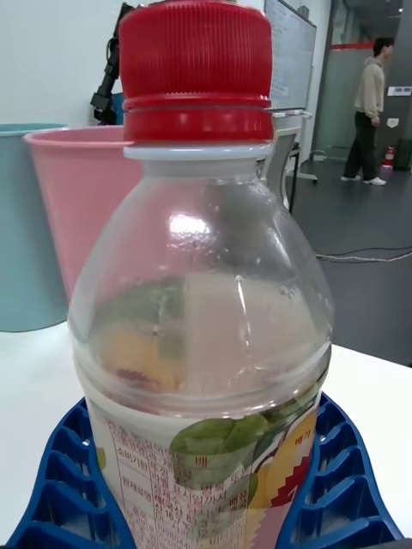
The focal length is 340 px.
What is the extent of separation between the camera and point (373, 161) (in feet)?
15.184

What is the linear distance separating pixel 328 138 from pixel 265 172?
186.93 inches

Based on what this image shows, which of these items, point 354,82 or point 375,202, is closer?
point 375,202

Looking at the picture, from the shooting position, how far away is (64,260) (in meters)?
0.296

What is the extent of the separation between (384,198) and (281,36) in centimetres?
215.0

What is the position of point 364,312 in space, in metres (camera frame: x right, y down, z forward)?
(0.914, 0.200, 1.898)

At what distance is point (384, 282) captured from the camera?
220.6 cm

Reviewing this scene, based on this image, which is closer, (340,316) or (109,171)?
(109,171)

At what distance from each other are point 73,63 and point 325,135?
541.1 cm

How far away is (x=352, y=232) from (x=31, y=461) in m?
3.179

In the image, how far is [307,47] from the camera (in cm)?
385.2

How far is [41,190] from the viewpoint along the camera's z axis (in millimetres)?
277

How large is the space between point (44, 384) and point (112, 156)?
23.1cm

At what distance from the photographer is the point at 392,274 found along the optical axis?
90.75 inches

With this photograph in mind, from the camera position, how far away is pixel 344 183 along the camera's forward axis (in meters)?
4.707

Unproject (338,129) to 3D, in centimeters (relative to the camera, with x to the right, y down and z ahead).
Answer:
(238.1, -259.2, 586.3)

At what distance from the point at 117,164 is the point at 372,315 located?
1943 mm

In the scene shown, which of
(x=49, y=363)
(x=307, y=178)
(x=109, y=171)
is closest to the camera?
(x=109, y=171)

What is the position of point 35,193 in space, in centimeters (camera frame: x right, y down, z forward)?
(-17.0, -8.5, 33.9)

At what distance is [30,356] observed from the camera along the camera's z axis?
0.364 m

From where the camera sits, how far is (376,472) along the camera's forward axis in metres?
0.247

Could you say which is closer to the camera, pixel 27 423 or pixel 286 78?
pixel 27 423

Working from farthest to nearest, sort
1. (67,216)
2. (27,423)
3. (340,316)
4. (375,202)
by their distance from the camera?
(375,202) > (340,316) > (27,423) > (67,216)
